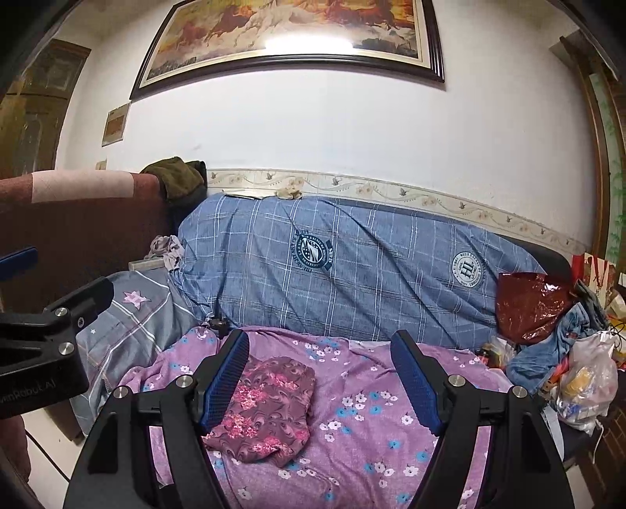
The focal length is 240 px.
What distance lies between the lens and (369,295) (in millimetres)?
743

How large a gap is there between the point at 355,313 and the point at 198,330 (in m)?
0.501

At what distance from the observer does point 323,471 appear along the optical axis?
30.5 cm

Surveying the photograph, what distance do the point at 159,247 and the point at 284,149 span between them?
0.686m

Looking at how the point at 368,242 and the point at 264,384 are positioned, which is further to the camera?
the point at 368,242

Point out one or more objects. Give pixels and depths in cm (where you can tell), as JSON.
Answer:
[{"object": "framed horse painting", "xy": [289, 35]}, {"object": "dark red shiny bag", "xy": [527, 305]}, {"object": "garment", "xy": [266, 410], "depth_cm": 36.6}]

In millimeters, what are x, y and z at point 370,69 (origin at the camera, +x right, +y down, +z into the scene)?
(253, -953, 843)

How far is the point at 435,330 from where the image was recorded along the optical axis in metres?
0.707

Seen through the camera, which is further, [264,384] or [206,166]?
[206,166]

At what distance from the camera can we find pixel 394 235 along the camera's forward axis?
77.3cm

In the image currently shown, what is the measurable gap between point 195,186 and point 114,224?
432 millimetres

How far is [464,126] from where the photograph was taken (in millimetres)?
862

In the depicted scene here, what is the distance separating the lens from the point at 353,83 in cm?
87.4

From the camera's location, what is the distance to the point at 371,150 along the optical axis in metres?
0.948

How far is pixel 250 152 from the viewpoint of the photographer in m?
0.997

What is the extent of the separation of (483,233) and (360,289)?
1.805ft

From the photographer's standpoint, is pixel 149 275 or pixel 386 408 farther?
pixel 149 275

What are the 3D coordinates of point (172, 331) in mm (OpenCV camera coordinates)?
(-423, 181, 596)
